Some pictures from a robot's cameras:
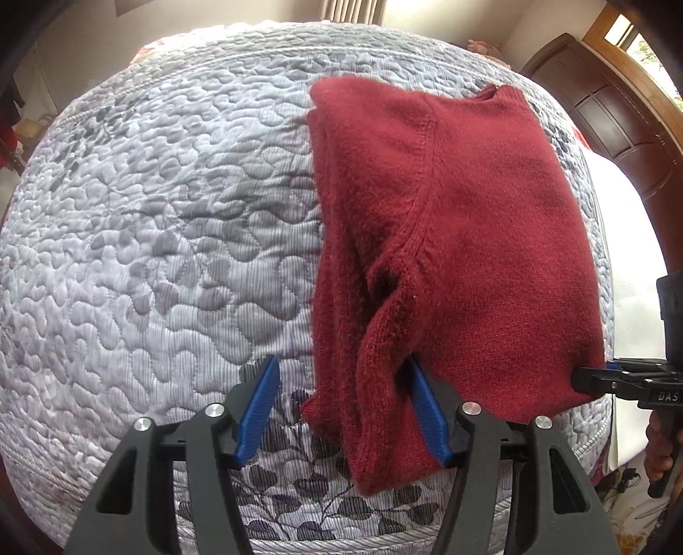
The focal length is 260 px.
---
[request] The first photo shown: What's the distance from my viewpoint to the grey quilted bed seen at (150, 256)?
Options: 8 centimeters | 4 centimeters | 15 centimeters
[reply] 15 centimeters
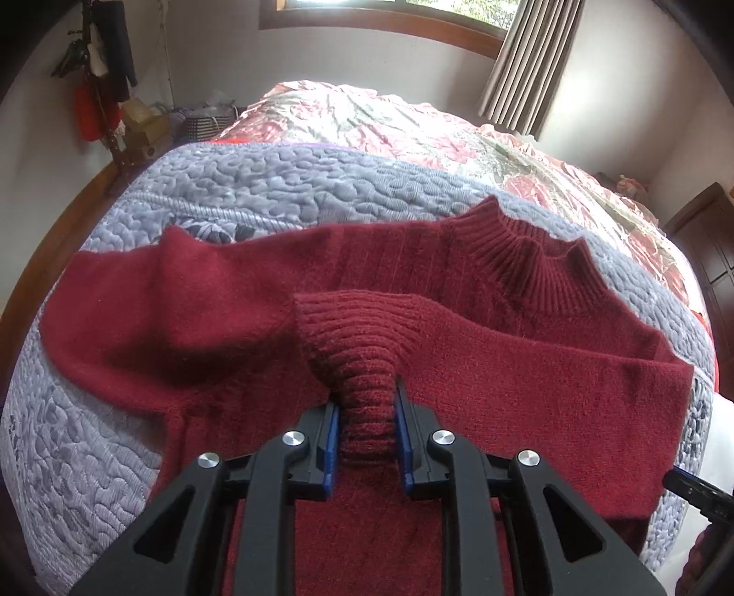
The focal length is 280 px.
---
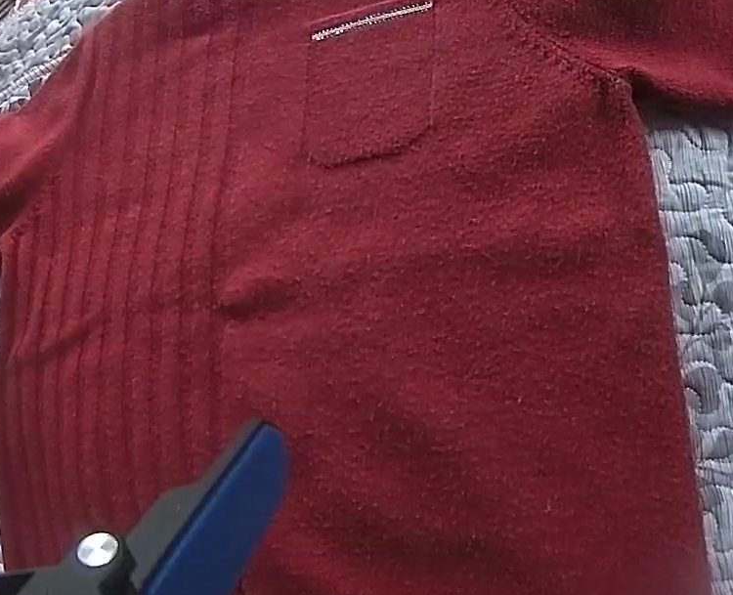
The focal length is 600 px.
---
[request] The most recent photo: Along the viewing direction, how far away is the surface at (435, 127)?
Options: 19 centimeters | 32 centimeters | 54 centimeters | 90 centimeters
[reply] 32 centimeters
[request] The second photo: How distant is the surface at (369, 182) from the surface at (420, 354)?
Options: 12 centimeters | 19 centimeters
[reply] 19 centimeters
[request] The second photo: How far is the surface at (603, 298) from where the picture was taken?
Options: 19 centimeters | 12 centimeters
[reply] 19 centimeters
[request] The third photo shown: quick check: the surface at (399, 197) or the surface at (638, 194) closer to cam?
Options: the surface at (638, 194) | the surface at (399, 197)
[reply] the surface at (638, 194)
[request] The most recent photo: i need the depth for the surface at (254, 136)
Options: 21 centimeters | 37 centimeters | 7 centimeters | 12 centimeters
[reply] 37 centimeters
